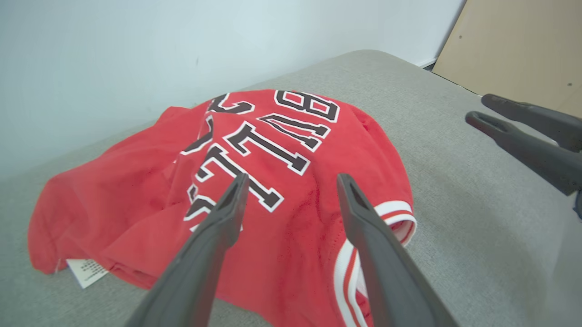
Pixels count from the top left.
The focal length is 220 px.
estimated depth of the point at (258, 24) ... 45.9 centimeters
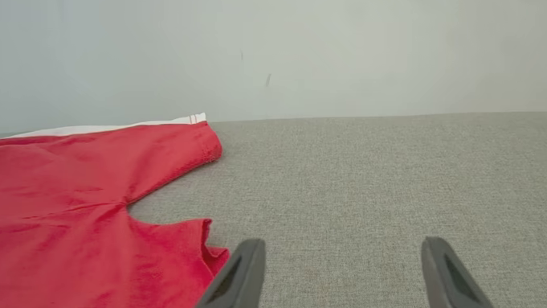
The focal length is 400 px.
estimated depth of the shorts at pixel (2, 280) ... 25.5 centimeters
